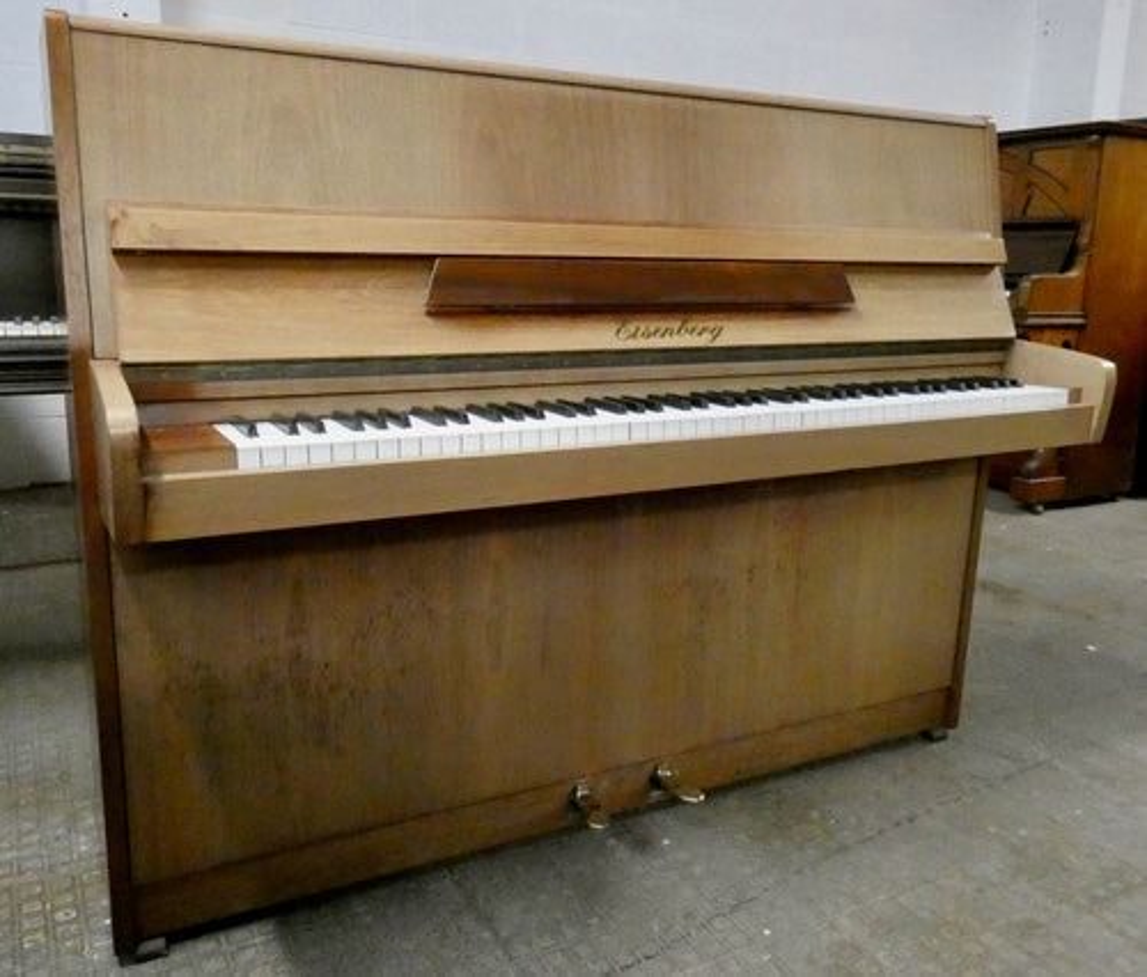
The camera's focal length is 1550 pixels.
[request] how far is the piano front panel seen at <496, 147> from the decorative wooden trim seen at <521, 239> in real life
a) 54 cm b) 14 cm c) 28 cm d) 7 cm
[reply] b
[request] What is the Euclidean distance between the surface at <641, 280> and the brown wooden panel seen at <515, 647>?
a) 58 cm b) 95 cm
[reply] a
[request] Find the depth of the surface at <345, 668>.
a) 220 cm b) 153 cm
[reply] a
[request] What's the camera depth reading for the piano front panel seen at <496, 147>?
a) 1067 cm b) 223 cm c) 375 cm d) 633 cm
[reply] b
[request] Please tell me the depth of the brown wooden panel seen at <515, 647> as seen from the camera.
a) 430 cm b) 232 cm
[reply] b
[request] Using depth, how far is the surface at <203, 365> from the surface at <572, 90>?
a) 309 cm b) 650 cm c) 147 cm d) 70 cm
[reply] d
[request] Find the depth of the decorative wooden trim seen at <521, 239>.
a) 447 cm b) 108 cm c) 220 cm
[reply] c
[request] Checking: how far is the surface at <641, 280> from my camera right now?
a) 73 cm b) 229 cm c) 129 cm
[reply] b
